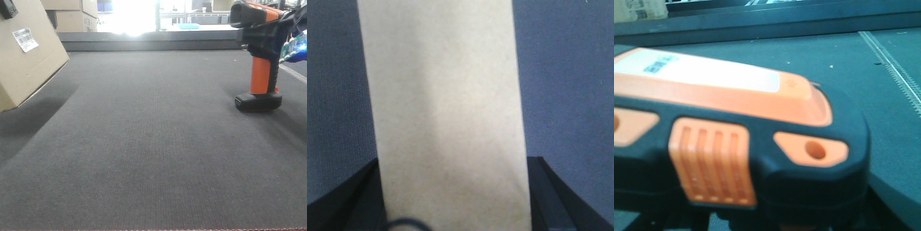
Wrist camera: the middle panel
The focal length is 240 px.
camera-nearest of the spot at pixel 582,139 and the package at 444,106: package at 444,106
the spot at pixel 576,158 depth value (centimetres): 25.9
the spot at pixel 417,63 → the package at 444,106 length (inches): 0.6
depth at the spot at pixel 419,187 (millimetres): 79
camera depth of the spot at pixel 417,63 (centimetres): 7.6
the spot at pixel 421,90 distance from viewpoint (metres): 0.077
